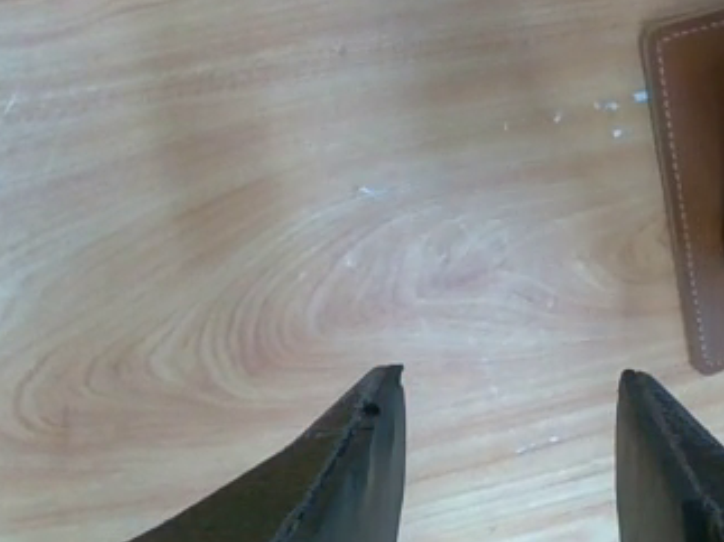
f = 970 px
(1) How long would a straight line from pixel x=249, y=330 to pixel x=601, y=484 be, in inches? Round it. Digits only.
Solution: 5
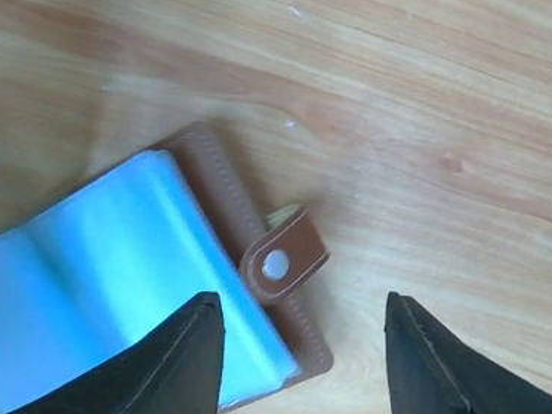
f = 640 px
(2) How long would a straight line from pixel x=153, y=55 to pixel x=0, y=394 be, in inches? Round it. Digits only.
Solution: 6
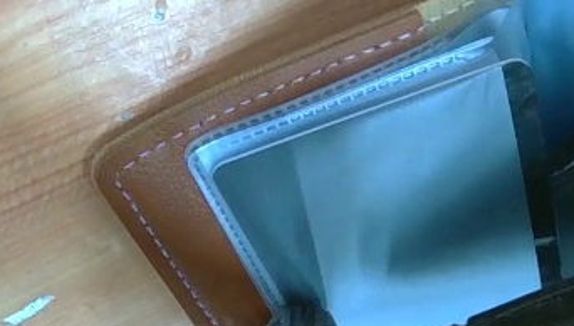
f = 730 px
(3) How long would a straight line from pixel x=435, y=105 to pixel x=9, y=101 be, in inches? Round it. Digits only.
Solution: 3
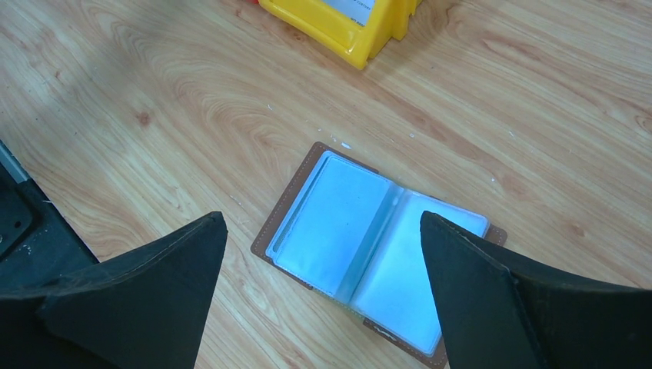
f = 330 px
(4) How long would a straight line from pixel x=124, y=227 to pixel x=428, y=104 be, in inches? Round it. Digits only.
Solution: 11
